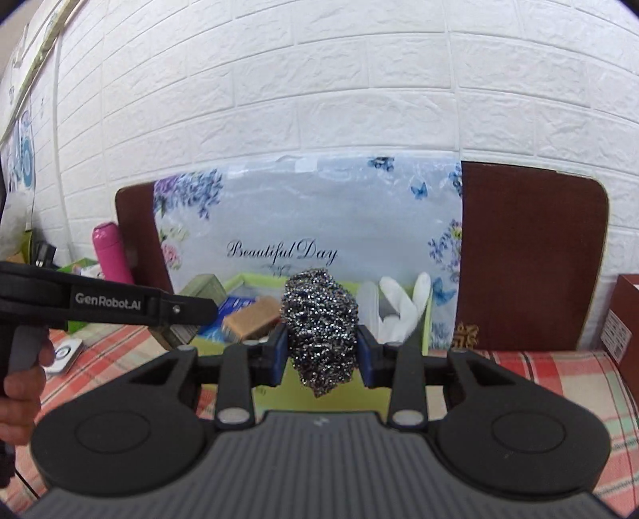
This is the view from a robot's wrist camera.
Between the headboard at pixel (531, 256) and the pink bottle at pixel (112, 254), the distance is 70.2 centimeters.
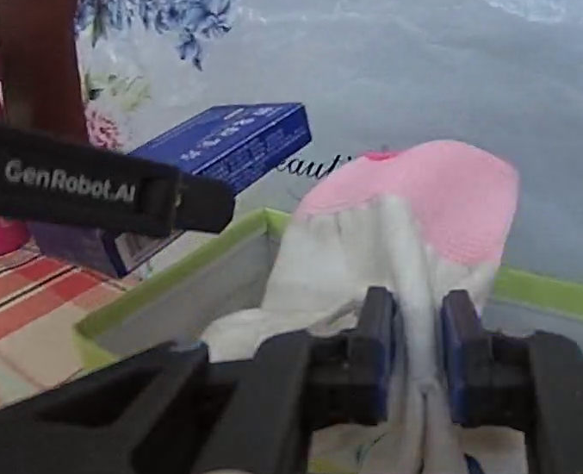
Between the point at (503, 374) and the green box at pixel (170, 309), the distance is 27.9 centimeters.
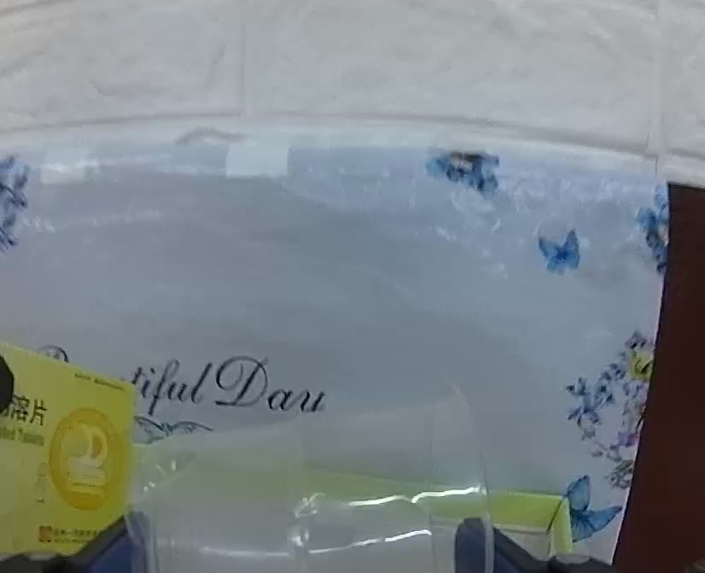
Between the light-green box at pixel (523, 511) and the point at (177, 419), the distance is 18.2 centimeters.
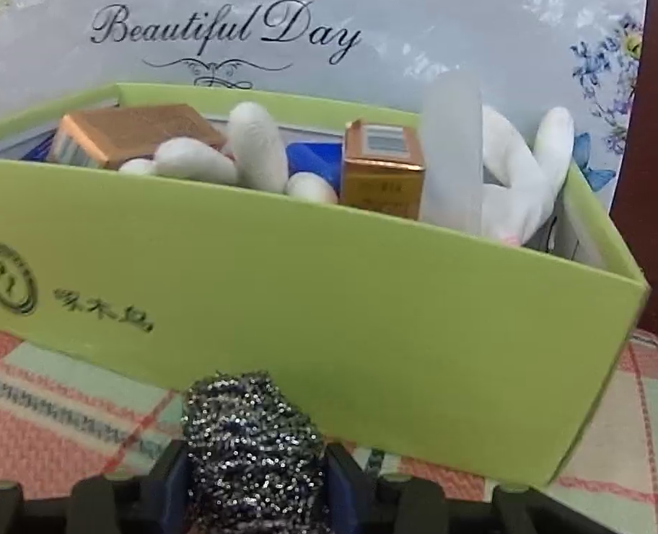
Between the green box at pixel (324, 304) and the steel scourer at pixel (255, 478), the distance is 6.1 centimeters.
